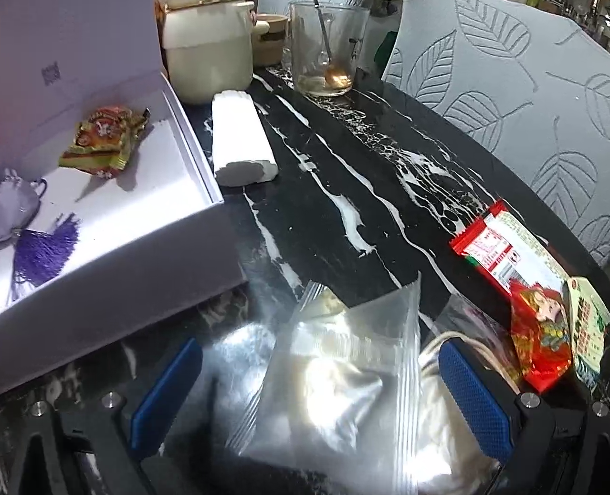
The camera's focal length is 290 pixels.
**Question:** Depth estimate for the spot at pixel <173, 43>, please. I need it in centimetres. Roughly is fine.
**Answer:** It's about 21 cm away.

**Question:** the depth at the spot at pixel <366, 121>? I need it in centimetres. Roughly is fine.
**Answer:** About 27 cm from the camera.

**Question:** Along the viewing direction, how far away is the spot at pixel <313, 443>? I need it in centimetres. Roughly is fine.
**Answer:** It's about 10 cm away.

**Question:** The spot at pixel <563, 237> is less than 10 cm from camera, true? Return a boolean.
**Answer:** false

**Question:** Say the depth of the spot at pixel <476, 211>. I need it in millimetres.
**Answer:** 199 mm.

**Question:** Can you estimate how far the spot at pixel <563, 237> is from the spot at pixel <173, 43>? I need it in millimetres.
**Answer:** roughly 408 mm

